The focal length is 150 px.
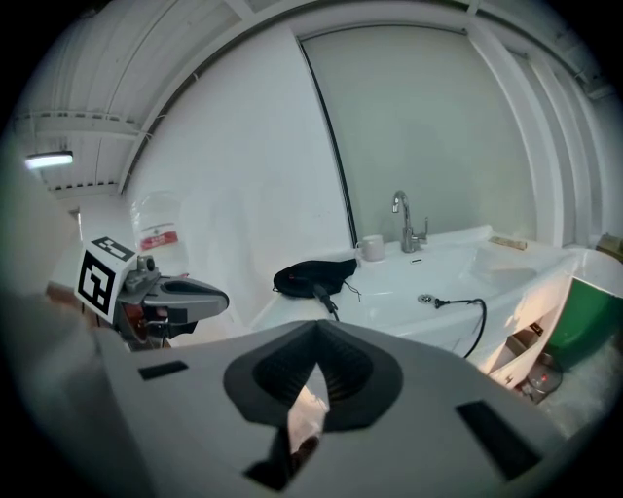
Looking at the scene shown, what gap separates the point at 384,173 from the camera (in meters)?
0.68

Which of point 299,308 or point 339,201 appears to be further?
point 339,201

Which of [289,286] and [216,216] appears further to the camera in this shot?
[216,216]

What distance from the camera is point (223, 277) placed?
3.119 feet

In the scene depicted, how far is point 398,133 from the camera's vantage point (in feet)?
1.99

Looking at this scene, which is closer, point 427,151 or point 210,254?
point 427,151

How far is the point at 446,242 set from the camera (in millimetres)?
506

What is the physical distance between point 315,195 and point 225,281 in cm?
86.1

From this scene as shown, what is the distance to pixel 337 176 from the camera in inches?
24.68

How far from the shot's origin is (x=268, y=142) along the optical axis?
0.67 metres

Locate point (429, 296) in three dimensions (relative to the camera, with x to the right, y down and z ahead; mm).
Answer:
(429, 182, 444)

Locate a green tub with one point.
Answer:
[584,325]

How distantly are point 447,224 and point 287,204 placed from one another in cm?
86.9

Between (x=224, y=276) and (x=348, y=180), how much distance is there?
1.02m

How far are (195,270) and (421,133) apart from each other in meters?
1.58

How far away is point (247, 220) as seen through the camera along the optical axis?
797mm

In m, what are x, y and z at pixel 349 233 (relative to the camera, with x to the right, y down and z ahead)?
(0.172, -0.062, 0.677)

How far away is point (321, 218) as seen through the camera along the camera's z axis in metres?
0.68
